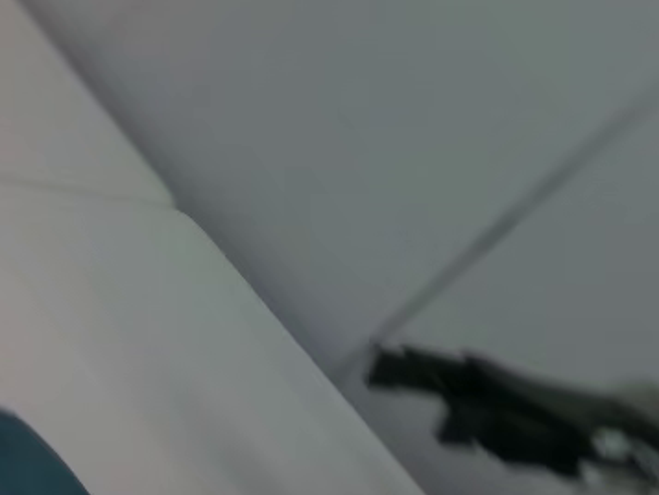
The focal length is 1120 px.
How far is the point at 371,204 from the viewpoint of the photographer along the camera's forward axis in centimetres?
95.0

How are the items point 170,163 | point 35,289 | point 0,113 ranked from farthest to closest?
point 170,163, point 0,113, point 35,289

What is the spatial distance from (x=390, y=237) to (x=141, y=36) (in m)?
0.293

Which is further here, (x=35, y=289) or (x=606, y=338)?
(x=606, y=338)

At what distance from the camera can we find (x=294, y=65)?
968mm

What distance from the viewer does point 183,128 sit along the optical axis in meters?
1.001

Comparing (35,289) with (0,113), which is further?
(0,113)

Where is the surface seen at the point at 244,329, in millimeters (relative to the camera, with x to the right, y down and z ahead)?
(-65, 63, 868)

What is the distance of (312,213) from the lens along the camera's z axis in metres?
0.966

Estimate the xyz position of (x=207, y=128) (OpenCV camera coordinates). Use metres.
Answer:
(-0.108, -0.106, 0.994)

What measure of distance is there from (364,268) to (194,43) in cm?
25.3

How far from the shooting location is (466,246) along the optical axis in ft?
3.038

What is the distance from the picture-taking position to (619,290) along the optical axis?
88.9cm

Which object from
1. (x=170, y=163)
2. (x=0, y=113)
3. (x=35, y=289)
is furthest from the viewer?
(x=170, y=163)

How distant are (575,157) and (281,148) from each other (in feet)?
0.824

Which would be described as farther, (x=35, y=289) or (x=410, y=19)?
(x=410, y=19)

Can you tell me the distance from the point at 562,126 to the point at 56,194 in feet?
1.309

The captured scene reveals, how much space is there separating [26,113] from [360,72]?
27.8 cm

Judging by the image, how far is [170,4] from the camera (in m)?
1.001

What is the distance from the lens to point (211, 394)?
727mm

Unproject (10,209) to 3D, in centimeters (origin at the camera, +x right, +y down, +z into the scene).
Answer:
(-19.5, -2.3, 69.5)

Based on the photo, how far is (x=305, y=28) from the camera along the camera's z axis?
3.163 ft

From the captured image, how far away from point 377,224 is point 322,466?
0.794ft
